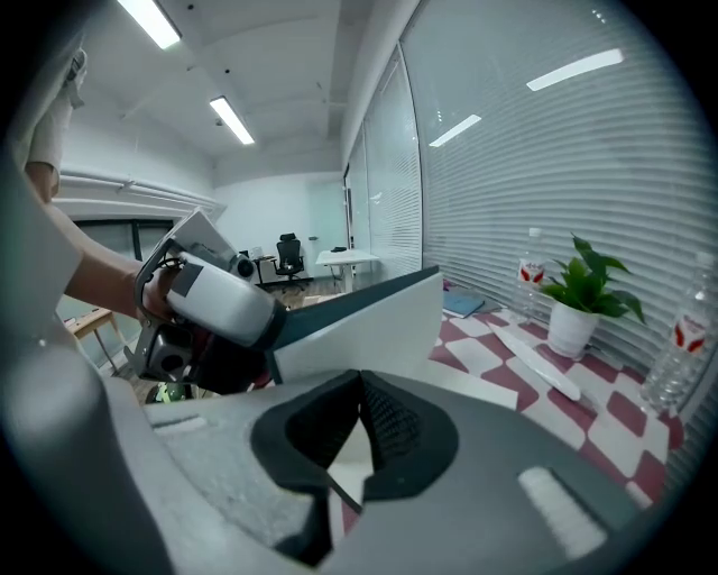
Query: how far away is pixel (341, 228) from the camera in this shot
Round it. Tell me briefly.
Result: Roughly 3.7 m.
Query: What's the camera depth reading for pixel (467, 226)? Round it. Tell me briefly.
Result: Approximately 0.6 m.
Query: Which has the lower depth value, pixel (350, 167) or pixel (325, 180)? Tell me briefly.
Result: Pixel (350, 167) is in front.
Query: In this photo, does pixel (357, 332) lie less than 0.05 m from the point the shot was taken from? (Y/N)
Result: N
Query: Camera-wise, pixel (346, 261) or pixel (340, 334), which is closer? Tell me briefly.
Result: The nearer one is pixel (340, 334).
